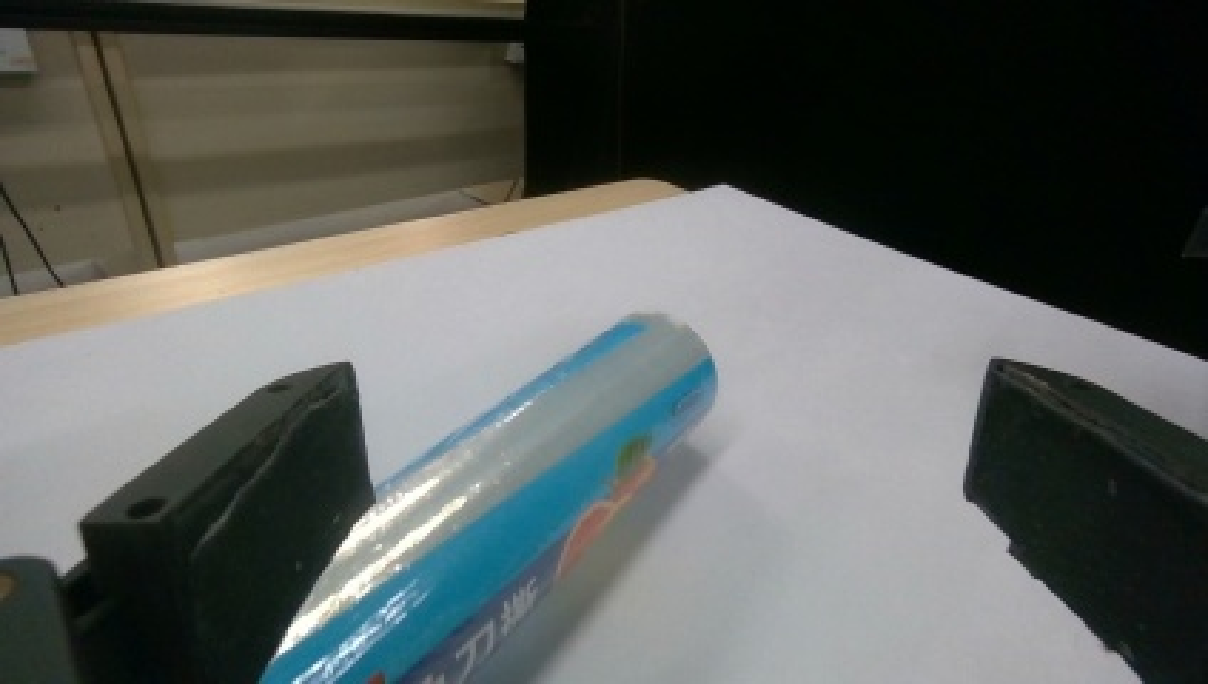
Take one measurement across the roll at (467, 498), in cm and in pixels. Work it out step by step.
Real size: about 5.3 cm
Endpoints: (421, 457), (554, 576)
Apparent size = sqrt((554 - 421)^2 + (576 - 457)^2) = 178 px
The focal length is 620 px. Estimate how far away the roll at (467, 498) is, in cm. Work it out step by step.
Depth = focal length * real size / apparent size = 620 * 5.3 / 178 = 18.5 cm
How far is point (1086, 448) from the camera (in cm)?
7.1
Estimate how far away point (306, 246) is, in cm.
46.3
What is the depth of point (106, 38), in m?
1.057
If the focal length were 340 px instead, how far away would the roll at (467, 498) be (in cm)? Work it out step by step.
Depth = focal length * real size / apparent size = 340 * 5.3 / 178 = 10.1 cm
